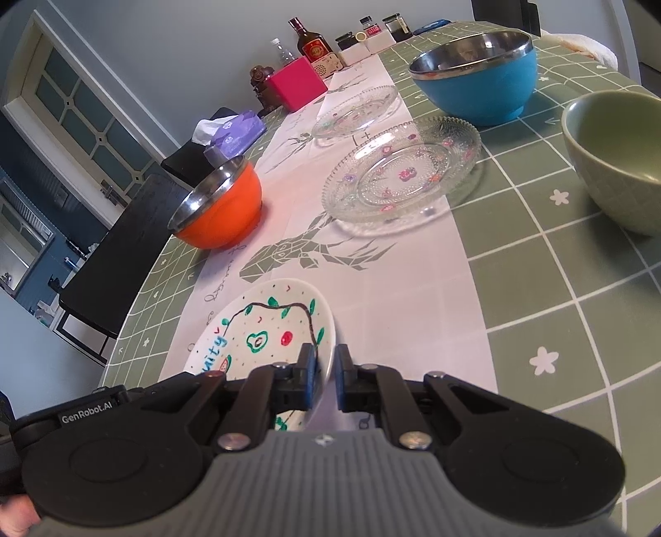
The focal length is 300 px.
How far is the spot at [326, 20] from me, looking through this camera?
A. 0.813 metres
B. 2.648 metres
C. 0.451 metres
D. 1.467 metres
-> A. 0.813 metres
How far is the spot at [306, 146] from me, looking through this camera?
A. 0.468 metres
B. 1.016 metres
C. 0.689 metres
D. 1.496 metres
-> A. 0.468 metres
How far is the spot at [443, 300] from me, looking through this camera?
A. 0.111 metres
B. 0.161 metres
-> B. 0.161 metres
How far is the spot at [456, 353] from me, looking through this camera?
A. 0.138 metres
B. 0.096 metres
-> A. 0.138 metres
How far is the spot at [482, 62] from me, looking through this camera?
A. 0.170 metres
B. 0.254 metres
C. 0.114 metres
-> A. 0.170 metres
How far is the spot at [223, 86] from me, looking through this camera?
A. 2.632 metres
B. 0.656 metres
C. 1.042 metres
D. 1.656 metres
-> C. 1.042 metres
